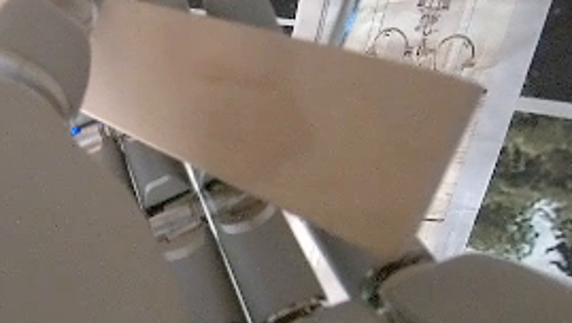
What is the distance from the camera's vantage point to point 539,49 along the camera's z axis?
47.2 centimetres

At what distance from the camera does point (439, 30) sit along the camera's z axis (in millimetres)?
484

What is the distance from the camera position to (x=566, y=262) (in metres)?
0.472

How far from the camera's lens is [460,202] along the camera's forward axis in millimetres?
487

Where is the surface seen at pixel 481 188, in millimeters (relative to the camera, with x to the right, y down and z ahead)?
(157, 25, 483)

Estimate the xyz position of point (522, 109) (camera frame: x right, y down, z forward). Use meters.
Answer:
(0.178, -0.034, 0.475)

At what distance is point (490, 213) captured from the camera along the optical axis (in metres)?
0.482

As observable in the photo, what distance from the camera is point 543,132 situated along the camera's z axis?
473 millimetres

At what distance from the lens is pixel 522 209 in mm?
478

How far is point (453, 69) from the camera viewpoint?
483 mm

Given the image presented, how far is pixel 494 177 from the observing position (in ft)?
1.575
